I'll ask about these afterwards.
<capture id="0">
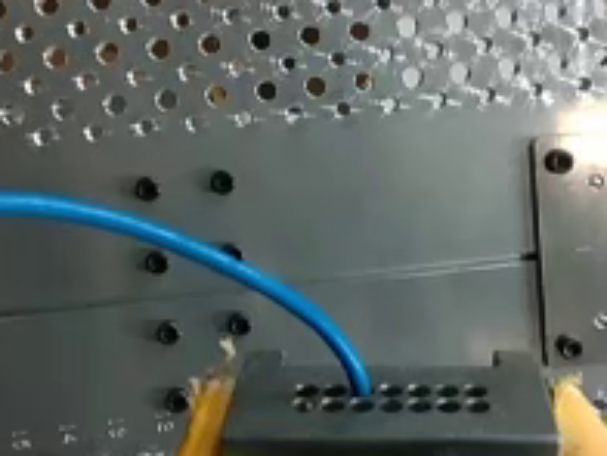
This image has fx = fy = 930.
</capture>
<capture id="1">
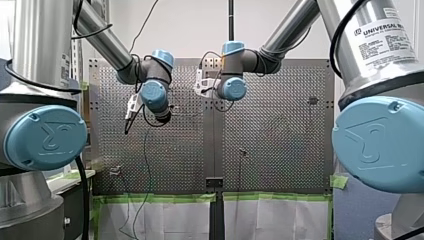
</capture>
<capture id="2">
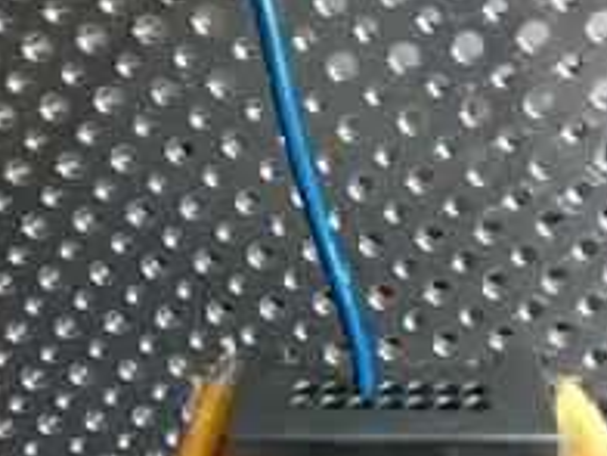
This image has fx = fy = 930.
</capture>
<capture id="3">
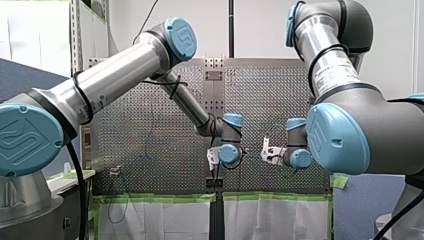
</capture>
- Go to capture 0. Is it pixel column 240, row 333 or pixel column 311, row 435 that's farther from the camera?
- Pixel column 240, row 333 is farther.
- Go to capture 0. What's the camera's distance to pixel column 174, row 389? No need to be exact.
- It's 16 in away.
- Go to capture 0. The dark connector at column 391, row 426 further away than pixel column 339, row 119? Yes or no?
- No
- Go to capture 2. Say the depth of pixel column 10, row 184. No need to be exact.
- I'd say 13 in.
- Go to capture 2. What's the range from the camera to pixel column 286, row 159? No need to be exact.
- Estimated at 12 in.
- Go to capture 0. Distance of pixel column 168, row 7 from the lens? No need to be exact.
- About 15 in from the camera.
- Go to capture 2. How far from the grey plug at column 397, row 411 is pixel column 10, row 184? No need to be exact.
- Somewhere around 10 in.
